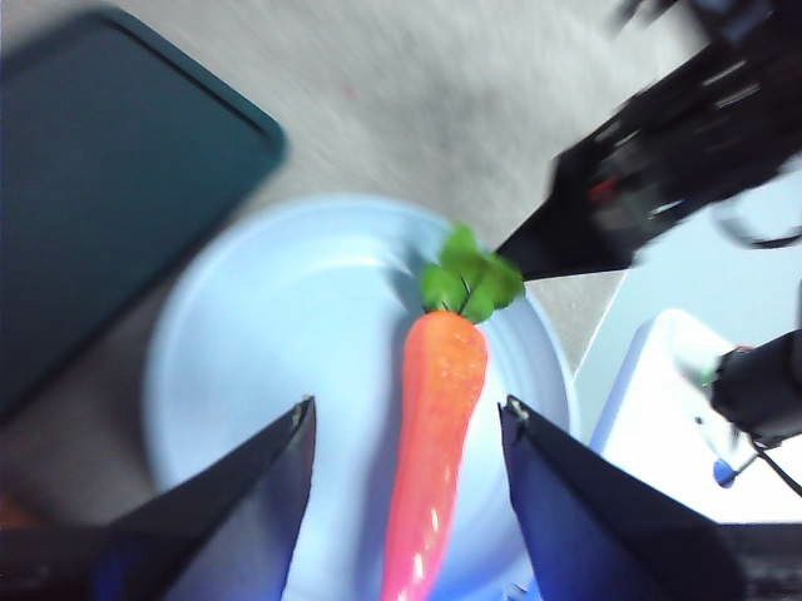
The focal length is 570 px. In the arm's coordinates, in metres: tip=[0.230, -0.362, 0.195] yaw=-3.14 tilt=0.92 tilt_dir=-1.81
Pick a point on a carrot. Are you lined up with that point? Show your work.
Carrot: at (439, 427)
Where the gripper would land if lowered vertically: (302, 531)
Offset right in the picture ≈ 0.059 m
Offset up in the picture ≈ 0.045 m
Picture right, in the arm's axes = (cos(yaw), sin(yaw)) = (cos(-3.14), sin(-3.14)) = (-1.000, -0.002)
Picture up, in the arm's axes = (-sin(yaw), cos(yaw)) = (0.002, -1.000)
Move = offset right × picture right + offset up × picture up = 0.059 × (-1.000, -0.002) + 0.045 × (0.002, -1.000) = (-0.059, -0.045) m
New position = tip + move = (0.230, -0.362) + (-0.059, -0.045) = (0.171, -0.407) m
Distance to move = √((-0.059)² + (-0.045)²) = 0.074 m
Lined up (within 0.02 m)? 0.074 ≥ 0.02, so no
